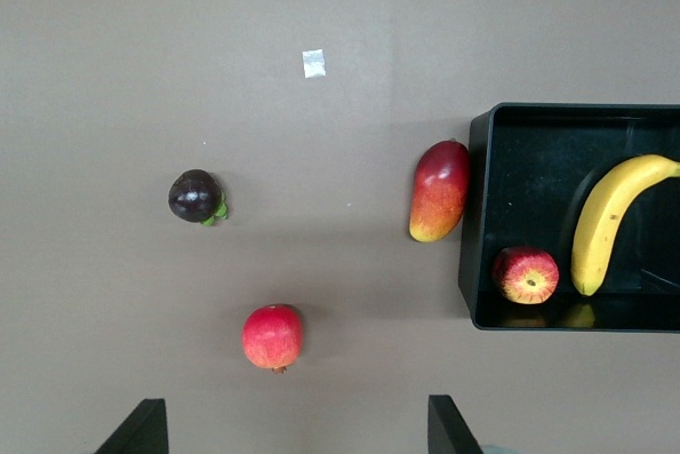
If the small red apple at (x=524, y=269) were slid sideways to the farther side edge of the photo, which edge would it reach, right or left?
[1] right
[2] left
[2] left
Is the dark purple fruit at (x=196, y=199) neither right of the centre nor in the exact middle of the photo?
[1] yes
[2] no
[1] yes
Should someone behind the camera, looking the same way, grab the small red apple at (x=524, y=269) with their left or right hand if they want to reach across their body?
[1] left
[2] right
[1] left
